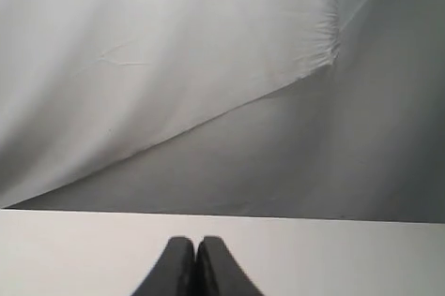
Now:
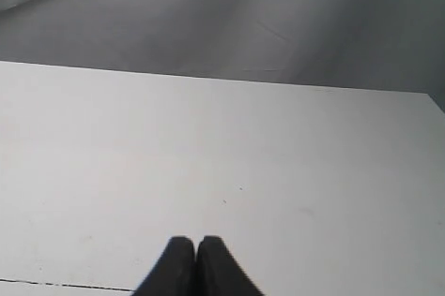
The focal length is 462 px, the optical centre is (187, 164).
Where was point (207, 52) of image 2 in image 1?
[297, 184]
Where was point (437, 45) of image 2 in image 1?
out of view
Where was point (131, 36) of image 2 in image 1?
[228, 173]
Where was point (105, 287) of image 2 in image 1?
out of view
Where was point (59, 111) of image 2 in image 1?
hidden
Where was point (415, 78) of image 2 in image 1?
out of view
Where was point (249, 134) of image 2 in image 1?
[345, 283]
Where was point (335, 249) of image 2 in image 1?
out of view
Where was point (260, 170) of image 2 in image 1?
out of view
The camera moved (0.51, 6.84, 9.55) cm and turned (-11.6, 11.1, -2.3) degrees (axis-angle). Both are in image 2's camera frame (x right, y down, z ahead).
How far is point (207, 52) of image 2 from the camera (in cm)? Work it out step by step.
Same point in image 1: (297, 184)
Lens distortion: small
Corrected for the turn = (297, 184) rotated by (11.6, -11.1, 2.3) degrees = (207, 93)
Disparity in y = 93 - 52 = 41 px
Pixels from centre = 93 - 164 = -71 px
Depth = (focal length × move down - pixels from centre × move ahead) / disparity = (462 × 6.84 - (-71) × 9.55) / 41 = (3160.08 - (-678.05)) / 41 = 3838.13 / 41 = 93.6 cm
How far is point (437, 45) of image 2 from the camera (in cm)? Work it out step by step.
Same point in image 1: out of view, so can't triangulate
Estimated depth ≈ 91.5 cm
